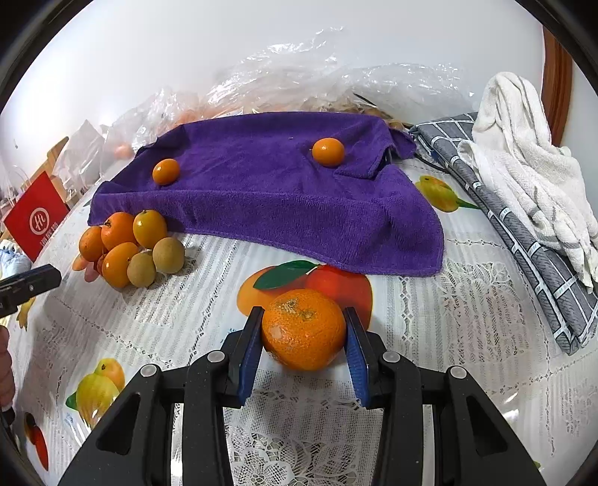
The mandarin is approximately 1.5 inches in width.
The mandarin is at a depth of 3.7 inches.
